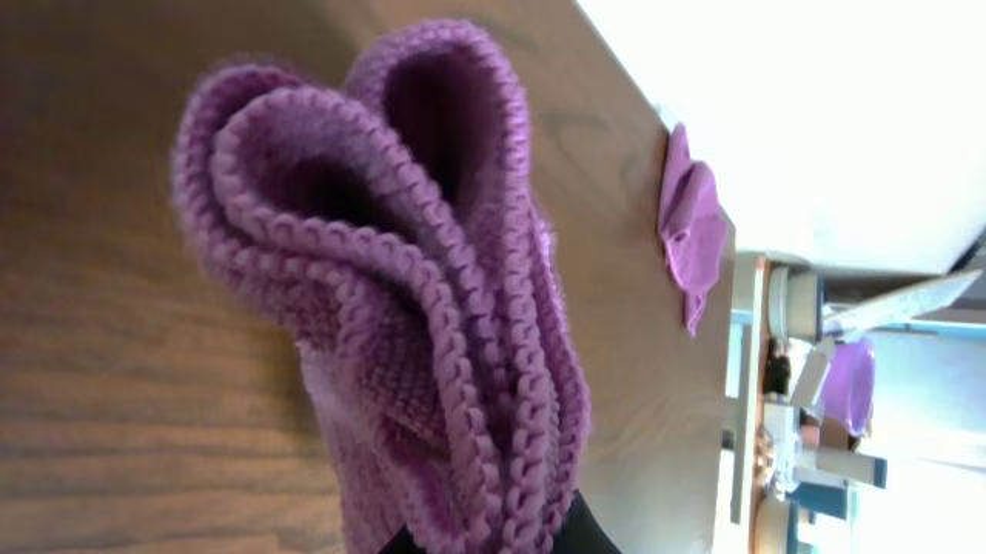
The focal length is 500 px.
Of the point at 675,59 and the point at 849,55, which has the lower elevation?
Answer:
the point at 675,59
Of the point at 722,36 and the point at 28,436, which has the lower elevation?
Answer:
the point at 28,436
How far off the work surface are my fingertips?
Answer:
11.9 centimetres
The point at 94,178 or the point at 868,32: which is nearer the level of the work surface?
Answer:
the point at 94,178
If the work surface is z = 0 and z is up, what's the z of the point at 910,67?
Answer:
21.8 centimetres
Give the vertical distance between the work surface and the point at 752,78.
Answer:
8.8 centimetres
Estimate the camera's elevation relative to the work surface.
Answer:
17.4 centimetres
